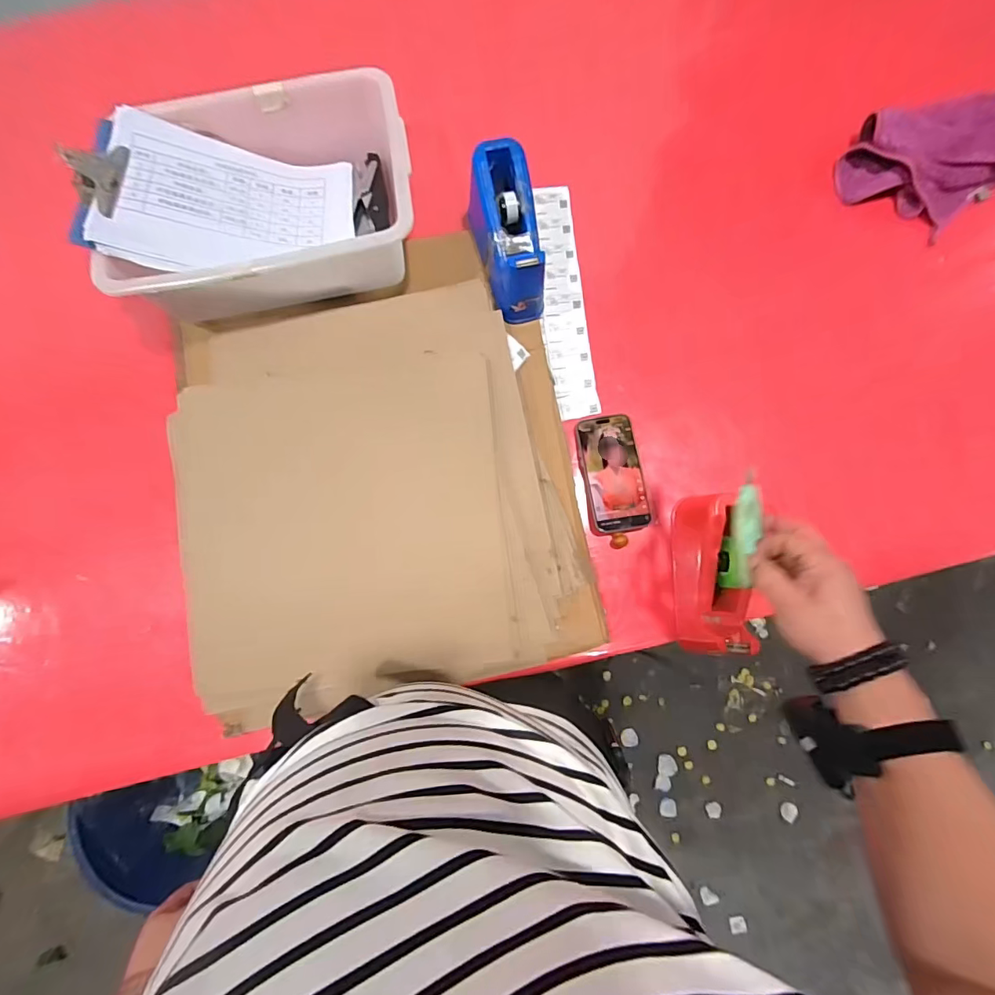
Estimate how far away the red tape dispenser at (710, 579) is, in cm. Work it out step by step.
Opposite edges: (715, 494), (715, 653)
Actual span across the view ≈ 20.2 cm
Apparent span = 653 - 494 = 159 px
Focal length ≈ 480 px
Distance = focal length · actual span / apparent span = 480 · 20.2 / 159 = 61.0 cm
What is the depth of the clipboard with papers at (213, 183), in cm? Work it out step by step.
Opposite edges: (71, 166), (353, 238)
Actual span across the view ≈ 39.4 cm
Apparent span = √((353 - 71)² + (238 - 166)²) = 291 px
Distance = focal length · actual span / apparent span = 480 · 39.4 / 291 = 65.0 cm
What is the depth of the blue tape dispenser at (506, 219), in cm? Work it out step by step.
Opposite edges: (488, 140), (522, 324)
Actual span across the view ≈ 25.4 cm
Apparent span = √((522 - 488)² + (324 - 140)²) = 187 px
Distance = focal length · actual span / apparent span = 480 · 25.4 / 187 = 65.2 cm
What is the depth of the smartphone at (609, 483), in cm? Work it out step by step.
Opposite edges: (595, 417), (624, 534)
Actual span across the view ≈ 16.8 cm
Apparent span = √((624 - 595)² + (534 - 417)²) = 121 px
Distance = focal length · actual span / apparent span = 480 · 16.8 / 121 = 66.6 cm
